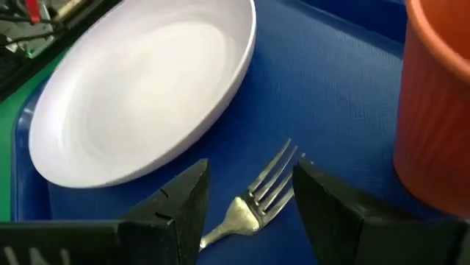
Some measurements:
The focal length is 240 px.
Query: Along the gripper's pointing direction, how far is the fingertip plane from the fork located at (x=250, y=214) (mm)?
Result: Roughly 26 millimetres
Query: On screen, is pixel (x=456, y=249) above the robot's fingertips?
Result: No
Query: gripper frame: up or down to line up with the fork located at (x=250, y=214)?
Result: Down
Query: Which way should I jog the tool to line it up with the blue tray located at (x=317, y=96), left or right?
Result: Right
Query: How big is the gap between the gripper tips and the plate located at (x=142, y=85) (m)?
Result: Roughly 0.187 metres
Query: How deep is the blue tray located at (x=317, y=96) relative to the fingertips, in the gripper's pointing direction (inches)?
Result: Roughly 2.9 inches
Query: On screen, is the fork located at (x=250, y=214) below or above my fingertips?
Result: Below
